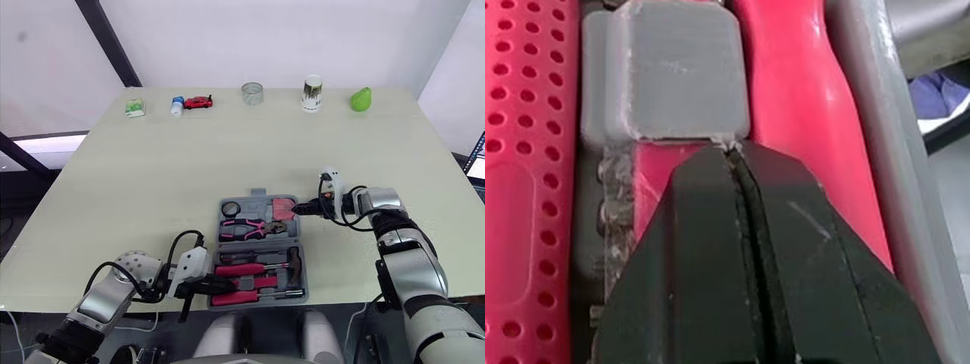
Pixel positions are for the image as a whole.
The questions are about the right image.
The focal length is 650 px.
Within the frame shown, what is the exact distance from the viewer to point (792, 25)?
11.6 cm

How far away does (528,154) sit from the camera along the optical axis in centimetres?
9.5

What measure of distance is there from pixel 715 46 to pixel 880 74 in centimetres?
3.3

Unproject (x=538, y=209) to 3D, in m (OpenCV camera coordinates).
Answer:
(-0.027, 0.004, 0.093)

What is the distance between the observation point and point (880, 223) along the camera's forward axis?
0.11 metres

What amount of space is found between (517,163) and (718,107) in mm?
35

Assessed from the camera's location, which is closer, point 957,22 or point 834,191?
point 834,191

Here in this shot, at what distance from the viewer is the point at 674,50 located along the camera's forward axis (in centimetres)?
11.0

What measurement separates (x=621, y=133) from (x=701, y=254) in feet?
0.12

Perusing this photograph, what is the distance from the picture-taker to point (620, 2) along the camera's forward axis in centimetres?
11.6

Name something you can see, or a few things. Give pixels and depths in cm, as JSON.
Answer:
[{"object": "red screwdriver", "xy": [798, 101], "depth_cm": 11.0}]

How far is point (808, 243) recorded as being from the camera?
0.232 ft

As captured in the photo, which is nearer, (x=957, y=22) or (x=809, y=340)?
(x=809, y=340)

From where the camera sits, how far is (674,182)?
0.08m

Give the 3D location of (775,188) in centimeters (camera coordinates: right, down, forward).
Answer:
(0.6, 0.1, 8.0)

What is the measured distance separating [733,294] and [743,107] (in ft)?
0.17

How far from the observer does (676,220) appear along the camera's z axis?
0.07m

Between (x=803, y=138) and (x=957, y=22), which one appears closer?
(x=803, y=138)
